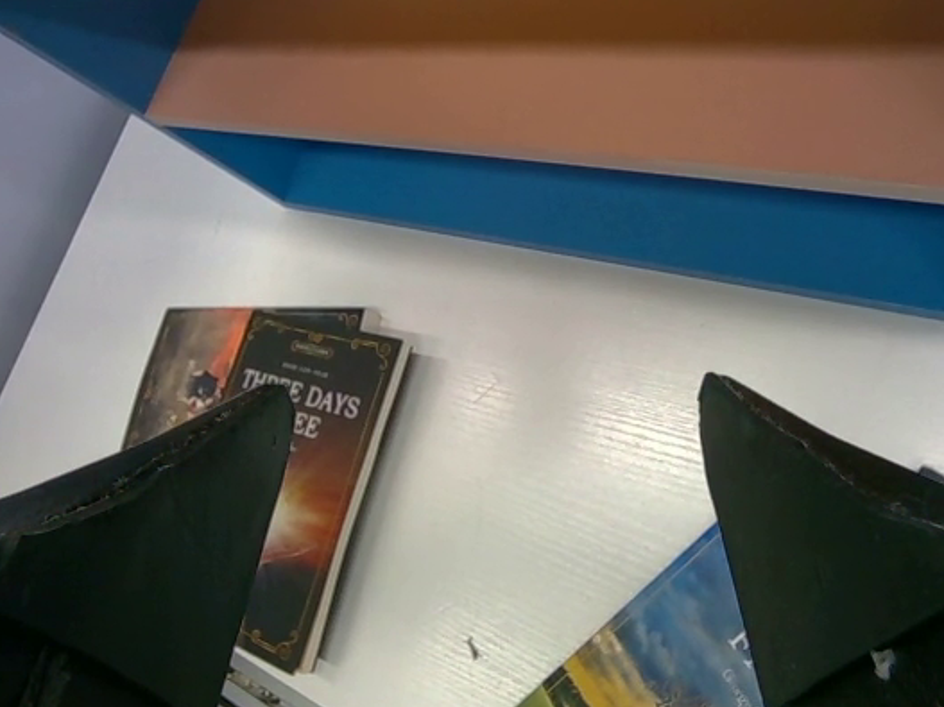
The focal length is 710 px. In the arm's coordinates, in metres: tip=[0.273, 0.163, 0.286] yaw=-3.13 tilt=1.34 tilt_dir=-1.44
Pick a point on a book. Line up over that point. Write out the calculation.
Book: pixel (667, 664)
Going straight down, the gripper lands at: (731, 535)
Offset right in the image ≈ -0.036 m
Offset up in the image ≈ -0.060 m
Image right, in the arm's axes = (cos(yaw), sin(yaw)) = (cos(-3.13), sin(-3.13)) = (-1.000, -0.012)
Image up, in the arm's axes = (-sin(yaw), cos(yaw)) = (0.012, -1.000)
Move = offset right · image right + offset up · image up = -0.036 · (-1.000, -0.012) + (-0.060) · (0.012, -1.000) = (0.035, 0.060) m
New position = tip + move = (0.273, 0.163) + (0.035, 0.060) = (0.308, 0.223) m
Distance to move = √(0.035² + 0.060²) = 0.069 m
Already lined up (within 0.02 m)? 0.069 ≥ 0.02, so no
